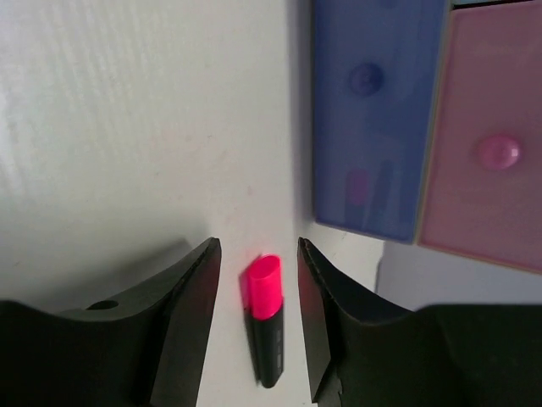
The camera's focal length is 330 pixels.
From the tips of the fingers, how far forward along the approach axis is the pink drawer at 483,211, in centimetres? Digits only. 4.8
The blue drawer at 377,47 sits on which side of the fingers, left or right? right
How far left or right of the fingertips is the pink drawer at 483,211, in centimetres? right 13.9
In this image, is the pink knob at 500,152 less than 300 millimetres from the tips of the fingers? yes
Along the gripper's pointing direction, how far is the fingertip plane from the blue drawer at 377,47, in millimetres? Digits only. 121
